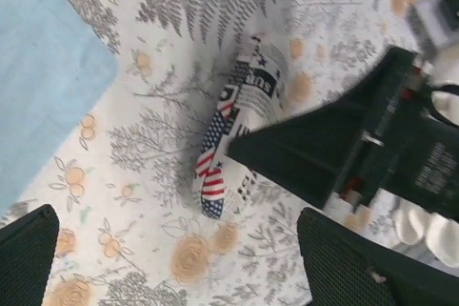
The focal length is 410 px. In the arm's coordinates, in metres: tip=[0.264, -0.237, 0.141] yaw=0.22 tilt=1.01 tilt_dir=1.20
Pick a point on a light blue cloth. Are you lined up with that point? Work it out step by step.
Light blue cloth: pixel (18, 64)
Going straight down, the gripper lands at: (35, 178)
Offset right in the picture ≈ -0.008 m
Offset up in the picture ≈ 0.067 m
Picture right, in the arm's axes = (cos(yaw), sin(yaw)) = (cos(0.22), sin(0.22)) = (0.976, 0.218)
Picture up, in the arm's axes = (-sin(yaw), cos(yaw)) = (-0.218, 0.976)
Move = offset right · picture right + offset up · picture up = -0.008 · (0.976, 0.218) + 0.067 · (-0.218, 0.976) = (-0.022, 0.064) m
New position = tip + move = (0.264, -0.237) + (-0.022, 0.064) = (0.242, -0.173) m
Length of the move = √((-0.022)² + 0.064²) = 0.068 m
Lined up (within 0.02 m)? 0.068 ≥ 0.02, so no
